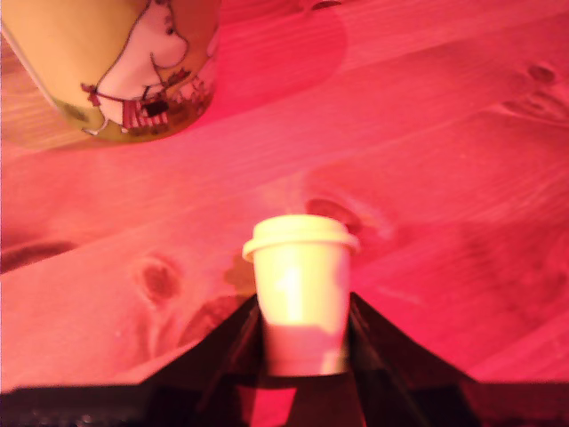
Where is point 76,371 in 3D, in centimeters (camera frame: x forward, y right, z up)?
(12.2, -6.2, -4.7)

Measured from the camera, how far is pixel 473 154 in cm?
18.3

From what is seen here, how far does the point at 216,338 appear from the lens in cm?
10.0

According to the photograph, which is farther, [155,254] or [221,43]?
[221,43]

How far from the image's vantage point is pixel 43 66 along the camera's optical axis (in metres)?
0.13

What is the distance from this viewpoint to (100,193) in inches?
5.97

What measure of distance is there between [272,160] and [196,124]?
0.120ft

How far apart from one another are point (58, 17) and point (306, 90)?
109 mm

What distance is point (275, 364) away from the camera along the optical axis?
0.11 meters

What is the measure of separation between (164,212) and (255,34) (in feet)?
0.36

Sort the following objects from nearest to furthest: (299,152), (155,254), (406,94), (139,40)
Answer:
(139,40), (155,254), (299,152), (406,94)

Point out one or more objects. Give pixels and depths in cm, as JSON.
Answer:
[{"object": "mug", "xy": [134, 62], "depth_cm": 12.8}, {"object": "wooden table", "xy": [444, 178], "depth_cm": 17.4}, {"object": "pale cream capsule", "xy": [301, 298], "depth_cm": 11.0}]

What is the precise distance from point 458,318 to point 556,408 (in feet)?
0.32

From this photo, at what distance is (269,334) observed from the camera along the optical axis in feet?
0.37

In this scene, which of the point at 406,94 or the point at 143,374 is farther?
the point at 406,94

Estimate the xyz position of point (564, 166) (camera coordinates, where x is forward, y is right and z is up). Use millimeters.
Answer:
(186, 129, 21)

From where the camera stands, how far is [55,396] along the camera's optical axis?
0.06 m

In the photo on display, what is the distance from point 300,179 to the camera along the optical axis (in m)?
0.17
